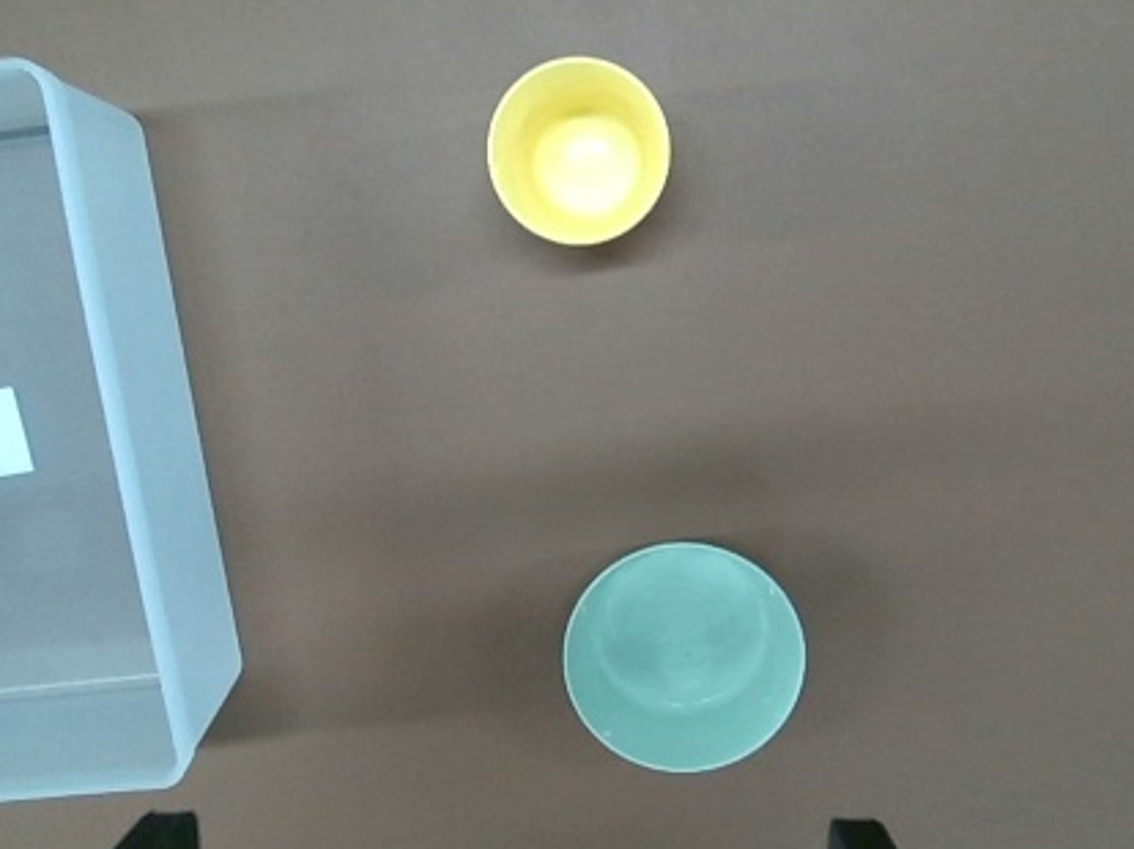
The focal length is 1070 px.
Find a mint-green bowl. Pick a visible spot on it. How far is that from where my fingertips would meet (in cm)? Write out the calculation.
Where the fingertips would meet: pixel (519, 835), depth ≈ 16.4 cm
Mint-green bowl: pixel (683, 639), depth ≈ 56.8 cm
Forward = object depth - fingertip depth = 56.8 - 16.4 = 40.4 cm
Right of the fingertips ≈ 6.2 cm
Down from the fingertips ≈ 4.8 cm
Straight-line distance = √(forward² + right² + down²) = √(40.4² + 6.2² + 4.8²) = 41.2 cm
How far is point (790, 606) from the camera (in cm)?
53.4
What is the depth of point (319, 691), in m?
0.58
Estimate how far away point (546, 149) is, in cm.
51.7
